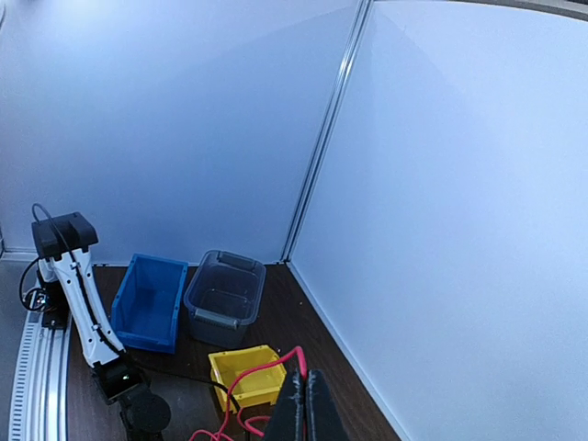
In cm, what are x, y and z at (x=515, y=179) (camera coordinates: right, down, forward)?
(38.4, -6.9, 45.6)

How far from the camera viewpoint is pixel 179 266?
778 mm

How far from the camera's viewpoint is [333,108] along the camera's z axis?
92.4 centimetres

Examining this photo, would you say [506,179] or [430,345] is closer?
[506,179]

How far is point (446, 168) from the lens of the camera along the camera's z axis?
0.590 metres

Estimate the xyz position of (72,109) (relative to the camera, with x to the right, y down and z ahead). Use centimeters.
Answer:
(-57.3, -27.5, 61.2)

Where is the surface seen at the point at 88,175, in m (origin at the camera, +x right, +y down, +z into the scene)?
(-0.578, -0.117, 0.719)

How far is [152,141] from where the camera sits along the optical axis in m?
0.761

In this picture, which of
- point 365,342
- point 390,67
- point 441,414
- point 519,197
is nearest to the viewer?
point 519,197

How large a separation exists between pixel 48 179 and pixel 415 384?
1.080 m

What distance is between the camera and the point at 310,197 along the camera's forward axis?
3.469 feet

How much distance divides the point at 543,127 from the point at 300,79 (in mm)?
654

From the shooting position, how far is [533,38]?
1.278 feet

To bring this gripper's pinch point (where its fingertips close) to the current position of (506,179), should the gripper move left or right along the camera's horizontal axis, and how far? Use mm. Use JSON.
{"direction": "right", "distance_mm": 372}

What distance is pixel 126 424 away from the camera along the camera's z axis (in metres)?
0.357

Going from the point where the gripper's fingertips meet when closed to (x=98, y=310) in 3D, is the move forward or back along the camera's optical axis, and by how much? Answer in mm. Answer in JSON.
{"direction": "forward", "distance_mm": 291}

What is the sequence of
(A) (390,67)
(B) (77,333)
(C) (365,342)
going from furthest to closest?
(C) (365,342) > (A) (390,67) > (B) (77,333)

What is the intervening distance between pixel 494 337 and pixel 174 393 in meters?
0.655

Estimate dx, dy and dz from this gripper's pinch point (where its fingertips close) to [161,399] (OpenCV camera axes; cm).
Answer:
(-19.1, 19.5, 26.0)

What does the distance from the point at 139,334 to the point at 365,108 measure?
83.5cm

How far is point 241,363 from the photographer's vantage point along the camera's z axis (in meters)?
0.648

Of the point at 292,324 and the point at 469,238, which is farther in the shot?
the point at 292,324

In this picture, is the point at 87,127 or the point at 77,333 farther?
the point at 87,127

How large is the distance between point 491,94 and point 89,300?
0.772 meters

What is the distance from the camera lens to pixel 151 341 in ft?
1.970

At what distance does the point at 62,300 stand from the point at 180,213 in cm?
44.0

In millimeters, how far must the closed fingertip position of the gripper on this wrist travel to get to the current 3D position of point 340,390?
717
